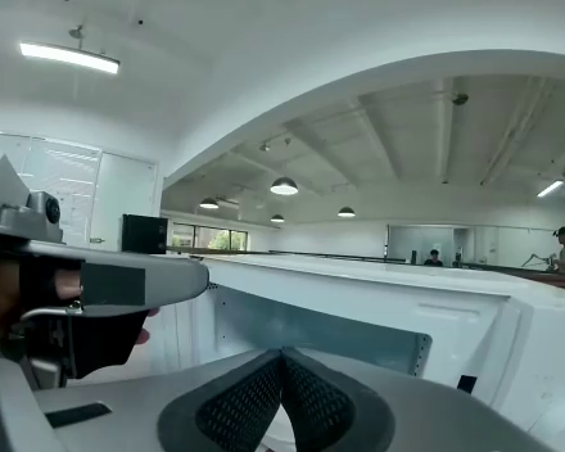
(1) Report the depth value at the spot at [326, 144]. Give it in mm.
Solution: Relative to the camera, the spot at [326, 144] sits at a depth of 4135 millimeters.
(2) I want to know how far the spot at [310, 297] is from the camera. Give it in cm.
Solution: The camera is separated from the spot at [310, 297] by 15.4 centimeters.
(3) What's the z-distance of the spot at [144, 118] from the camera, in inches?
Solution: The spot at [144, 118] has a depth from the camera of 106.0 inches.
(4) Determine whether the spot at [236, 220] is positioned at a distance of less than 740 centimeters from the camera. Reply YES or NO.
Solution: YES.
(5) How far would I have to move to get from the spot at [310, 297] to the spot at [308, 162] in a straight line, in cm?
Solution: The real-world distance between the spot at [310, 297] and the spot at [308, 162] is approximately 500.8 centimeters.
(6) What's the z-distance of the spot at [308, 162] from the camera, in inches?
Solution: Measured from the camera, the spot at [308, 162] is 190.3 inches away.
